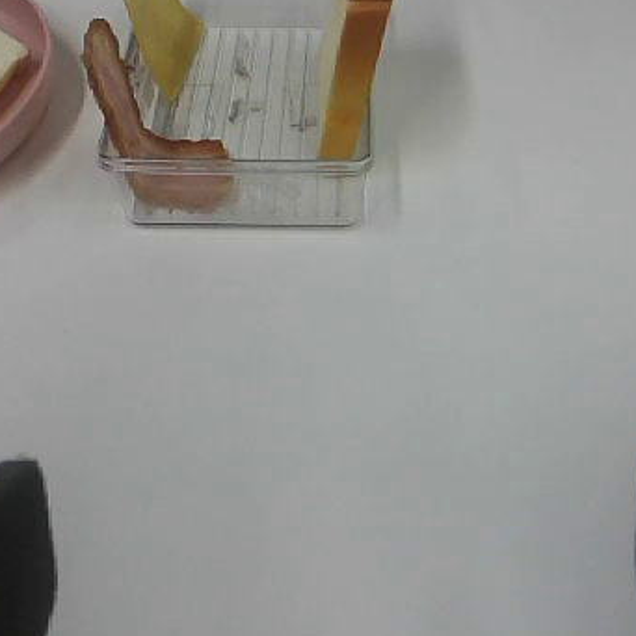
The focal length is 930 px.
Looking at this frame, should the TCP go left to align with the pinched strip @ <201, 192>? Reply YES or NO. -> YES
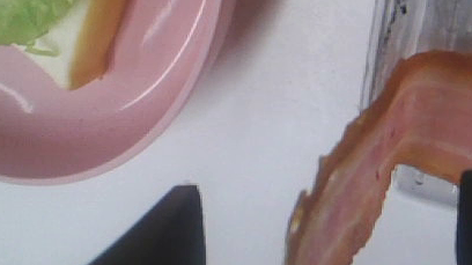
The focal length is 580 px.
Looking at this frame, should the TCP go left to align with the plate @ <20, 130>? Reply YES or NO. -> YES
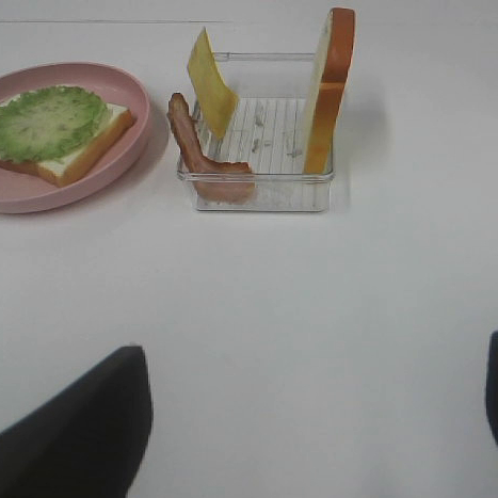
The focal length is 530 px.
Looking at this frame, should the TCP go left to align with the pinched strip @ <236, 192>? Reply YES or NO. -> YES
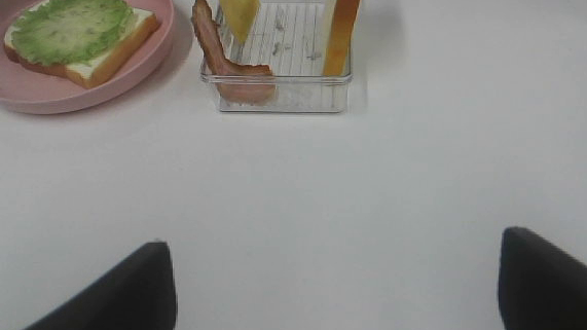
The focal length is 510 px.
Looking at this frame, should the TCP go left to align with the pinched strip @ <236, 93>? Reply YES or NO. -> YES
